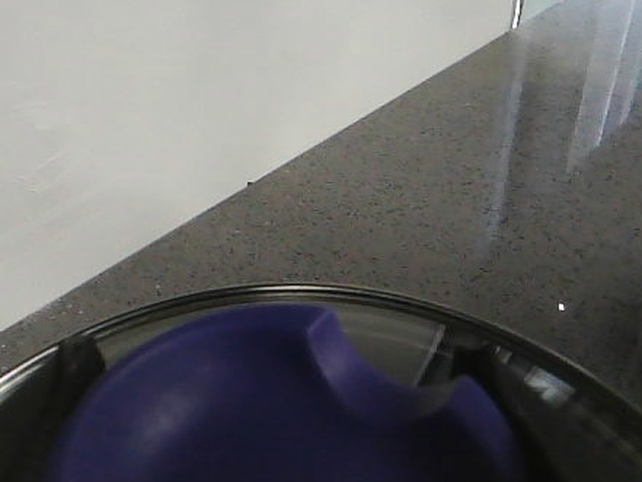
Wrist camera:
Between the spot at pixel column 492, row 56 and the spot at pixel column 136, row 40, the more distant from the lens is the spot at pixel column 492, row 56.
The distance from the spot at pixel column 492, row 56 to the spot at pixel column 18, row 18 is 46.4 centimeters.
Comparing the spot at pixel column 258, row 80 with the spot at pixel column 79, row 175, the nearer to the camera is the spot at pixel column 79, row 175.
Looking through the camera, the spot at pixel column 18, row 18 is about 29.4 centimeters away.
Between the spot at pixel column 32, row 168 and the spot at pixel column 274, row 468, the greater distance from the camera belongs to the spot at pixel column 32, row 168.
